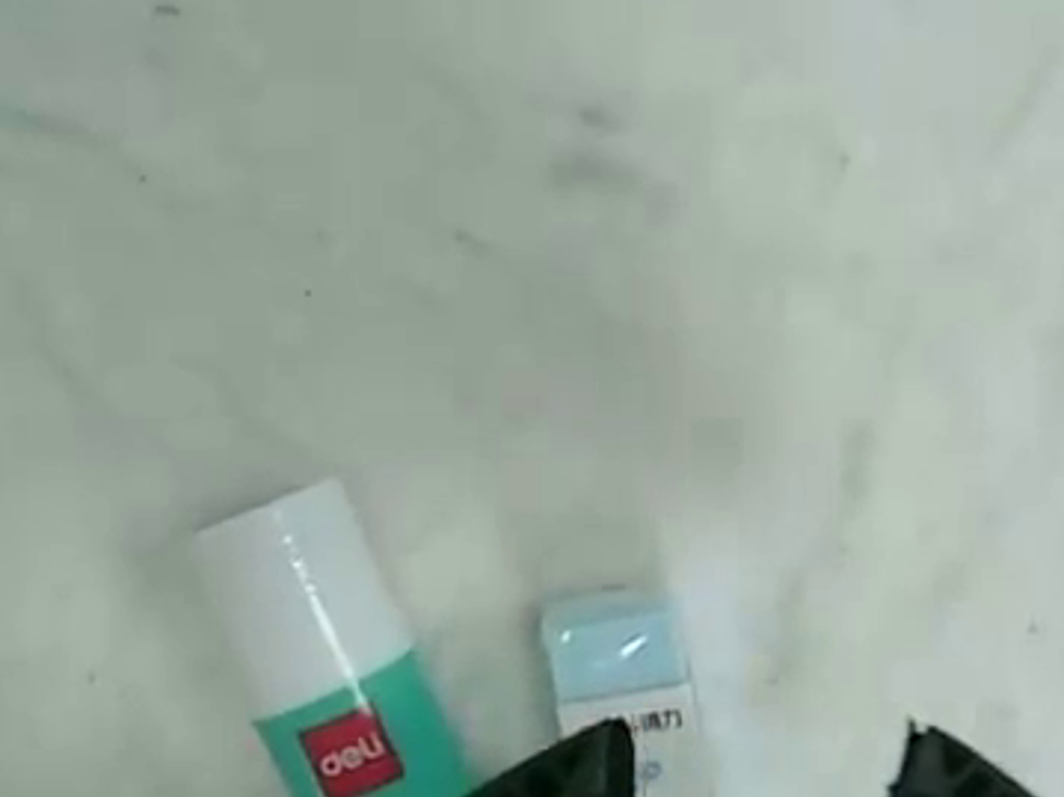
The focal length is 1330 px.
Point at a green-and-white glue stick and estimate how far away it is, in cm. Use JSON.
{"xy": [339, 694], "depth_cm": 15.3}
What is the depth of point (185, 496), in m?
0.16
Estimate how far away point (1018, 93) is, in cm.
16.0
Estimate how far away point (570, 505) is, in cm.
16.3
